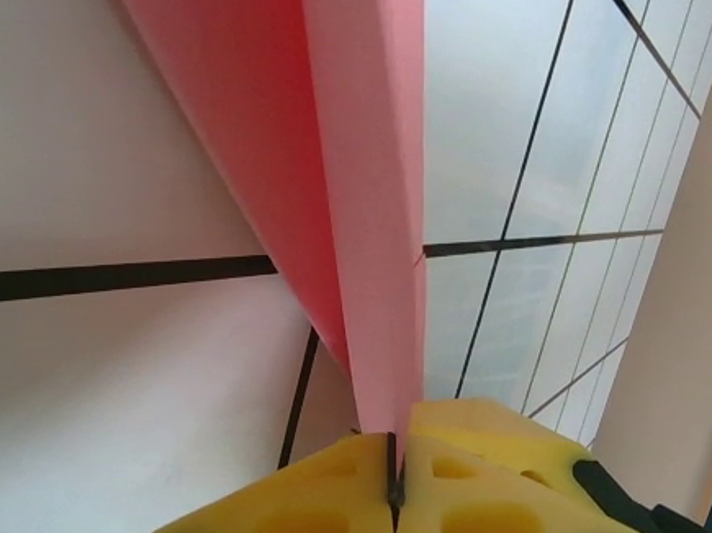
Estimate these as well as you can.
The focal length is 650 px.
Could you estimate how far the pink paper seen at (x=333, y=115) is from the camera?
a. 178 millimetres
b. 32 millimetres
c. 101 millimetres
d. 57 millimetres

c. 101 millimetres

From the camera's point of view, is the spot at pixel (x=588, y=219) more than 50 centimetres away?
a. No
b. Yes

a. No

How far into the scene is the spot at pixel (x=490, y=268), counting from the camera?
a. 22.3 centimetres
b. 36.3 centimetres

a. 22.3 centimetres

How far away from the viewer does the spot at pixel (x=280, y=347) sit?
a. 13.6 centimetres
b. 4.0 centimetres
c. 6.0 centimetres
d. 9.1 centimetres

a. 13.6 centimetres

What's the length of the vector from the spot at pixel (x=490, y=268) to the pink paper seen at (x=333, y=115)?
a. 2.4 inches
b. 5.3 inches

b. 5.3 inches

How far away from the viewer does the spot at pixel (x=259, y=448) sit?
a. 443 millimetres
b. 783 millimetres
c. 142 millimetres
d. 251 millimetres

c. 142 millimetres

